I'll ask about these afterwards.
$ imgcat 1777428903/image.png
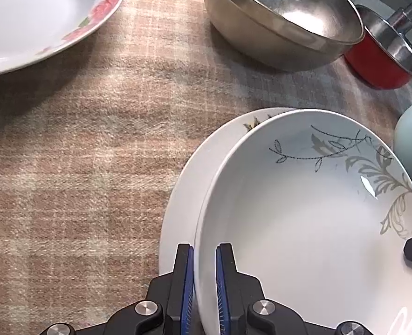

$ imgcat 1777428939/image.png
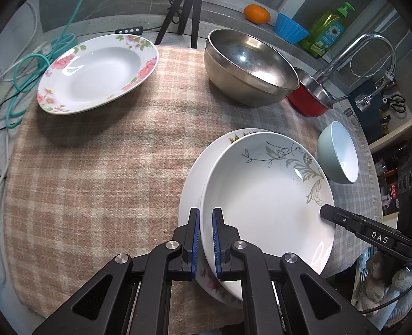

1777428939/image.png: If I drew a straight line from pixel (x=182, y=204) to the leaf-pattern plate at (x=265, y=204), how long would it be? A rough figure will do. I'd say 9 centimeters.
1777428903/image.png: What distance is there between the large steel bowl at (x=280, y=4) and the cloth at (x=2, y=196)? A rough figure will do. Looks like 28 centimeters.
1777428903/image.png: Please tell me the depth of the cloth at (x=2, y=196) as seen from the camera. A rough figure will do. It's roughly 14 centimeters from the lens.
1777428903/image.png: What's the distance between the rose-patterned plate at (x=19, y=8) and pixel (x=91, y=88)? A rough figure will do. Somewhere around 12 centimeters.
